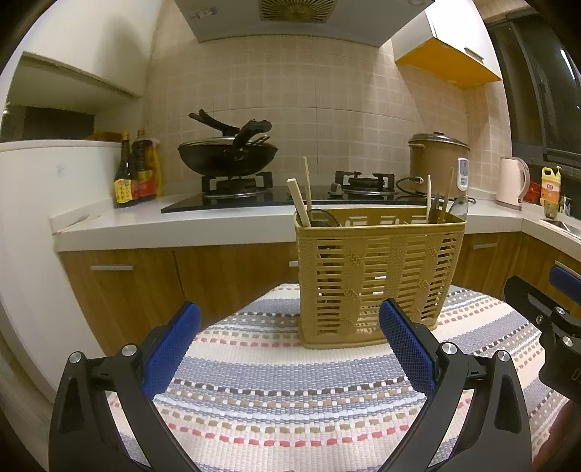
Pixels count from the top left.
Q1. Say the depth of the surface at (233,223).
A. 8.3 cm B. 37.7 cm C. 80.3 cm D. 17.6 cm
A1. B

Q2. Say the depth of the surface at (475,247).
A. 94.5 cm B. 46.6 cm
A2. B

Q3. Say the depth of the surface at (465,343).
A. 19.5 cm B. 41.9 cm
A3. A

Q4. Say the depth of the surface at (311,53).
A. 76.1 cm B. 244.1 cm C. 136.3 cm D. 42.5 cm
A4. A

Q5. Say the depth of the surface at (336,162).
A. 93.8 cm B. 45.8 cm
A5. A

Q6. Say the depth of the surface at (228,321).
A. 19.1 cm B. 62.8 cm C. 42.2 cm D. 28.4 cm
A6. D

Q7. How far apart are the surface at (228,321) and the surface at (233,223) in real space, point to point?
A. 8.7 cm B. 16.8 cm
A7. B

